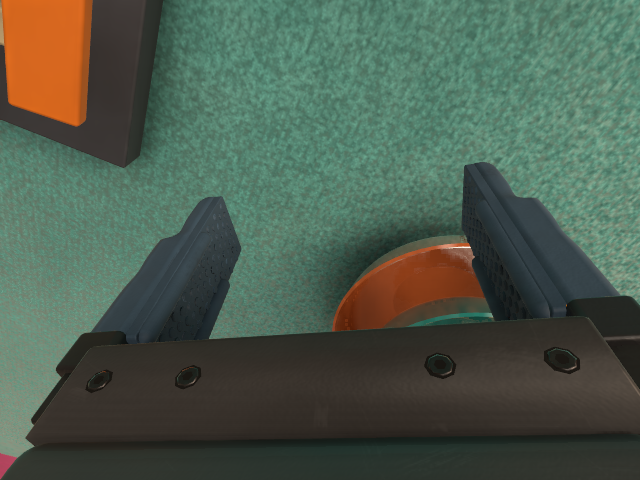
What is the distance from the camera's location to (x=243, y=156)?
0.923ft

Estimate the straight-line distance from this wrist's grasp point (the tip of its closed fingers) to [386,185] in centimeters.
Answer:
14.3

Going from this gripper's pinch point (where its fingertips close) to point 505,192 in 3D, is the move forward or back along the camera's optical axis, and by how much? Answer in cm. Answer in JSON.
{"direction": "back", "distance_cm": 3.7}

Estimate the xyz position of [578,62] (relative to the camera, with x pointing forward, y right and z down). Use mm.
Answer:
(230, 161, -110)

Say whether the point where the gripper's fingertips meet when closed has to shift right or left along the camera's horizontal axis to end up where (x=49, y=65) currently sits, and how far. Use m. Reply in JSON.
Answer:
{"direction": "left", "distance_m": 0.127}

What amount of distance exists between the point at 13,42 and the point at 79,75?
0.083 feet

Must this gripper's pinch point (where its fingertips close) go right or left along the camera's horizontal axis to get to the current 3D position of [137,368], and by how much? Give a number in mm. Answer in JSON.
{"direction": "left", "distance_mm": 43}

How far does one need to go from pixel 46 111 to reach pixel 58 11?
4.6cm

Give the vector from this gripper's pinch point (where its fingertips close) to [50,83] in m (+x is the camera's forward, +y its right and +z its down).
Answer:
(0.013, -0.130, -0.058)

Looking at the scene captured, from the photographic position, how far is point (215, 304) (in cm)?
13.2

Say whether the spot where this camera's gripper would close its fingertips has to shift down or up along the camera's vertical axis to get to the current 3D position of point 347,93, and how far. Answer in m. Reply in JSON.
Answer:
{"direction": "up", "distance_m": 0.087}

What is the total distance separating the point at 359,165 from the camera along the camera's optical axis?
27.9 centimetres

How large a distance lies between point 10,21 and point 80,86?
3.1cm

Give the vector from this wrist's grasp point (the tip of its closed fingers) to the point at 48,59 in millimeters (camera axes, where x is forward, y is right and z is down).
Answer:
(7, -126, -66)

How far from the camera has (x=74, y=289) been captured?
1.238ft

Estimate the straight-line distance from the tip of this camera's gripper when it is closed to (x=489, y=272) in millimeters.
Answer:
61

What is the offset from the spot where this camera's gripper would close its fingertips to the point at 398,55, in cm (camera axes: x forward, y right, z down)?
(8.2, 4.1, -10.5)

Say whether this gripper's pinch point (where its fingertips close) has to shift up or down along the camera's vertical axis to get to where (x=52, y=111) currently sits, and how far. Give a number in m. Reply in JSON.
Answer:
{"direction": "up", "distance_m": 0.048}

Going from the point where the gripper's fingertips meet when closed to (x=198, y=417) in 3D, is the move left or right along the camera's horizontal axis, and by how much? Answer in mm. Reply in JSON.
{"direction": "left", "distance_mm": 28}

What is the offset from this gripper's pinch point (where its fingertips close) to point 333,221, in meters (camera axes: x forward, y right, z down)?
(0.156, 0.002, -0.003)
